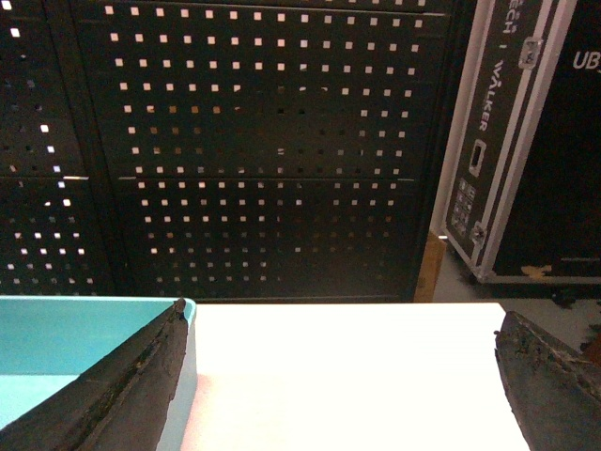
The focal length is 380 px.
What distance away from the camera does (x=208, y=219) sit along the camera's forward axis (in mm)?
769

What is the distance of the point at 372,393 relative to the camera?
0.423 meters

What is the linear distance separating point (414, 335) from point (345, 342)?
0.095 meters

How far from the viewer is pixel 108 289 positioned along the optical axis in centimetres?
83.3

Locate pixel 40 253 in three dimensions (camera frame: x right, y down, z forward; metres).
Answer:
(-0.550, 0.041, 0.781)

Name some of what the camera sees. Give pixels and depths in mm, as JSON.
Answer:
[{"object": "black flight case", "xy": [526, 142], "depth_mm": 1329}]

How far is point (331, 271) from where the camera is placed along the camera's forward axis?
0.851m

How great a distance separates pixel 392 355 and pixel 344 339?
0.063m

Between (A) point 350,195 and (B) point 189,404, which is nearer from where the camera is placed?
(B) point 189,404

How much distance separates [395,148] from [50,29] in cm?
60.8

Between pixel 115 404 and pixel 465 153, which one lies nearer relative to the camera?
pixel 115 404

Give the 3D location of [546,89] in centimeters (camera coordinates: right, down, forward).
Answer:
(79.8, -47.8, 123.9)

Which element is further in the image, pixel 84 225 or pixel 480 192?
pixel 480 192

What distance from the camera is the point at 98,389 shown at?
69 mm

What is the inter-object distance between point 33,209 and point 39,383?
18.15 inches

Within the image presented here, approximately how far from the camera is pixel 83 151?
68.4cm

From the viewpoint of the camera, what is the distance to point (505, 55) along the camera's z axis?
1.388 meters

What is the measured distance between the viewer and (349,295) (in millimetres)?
888
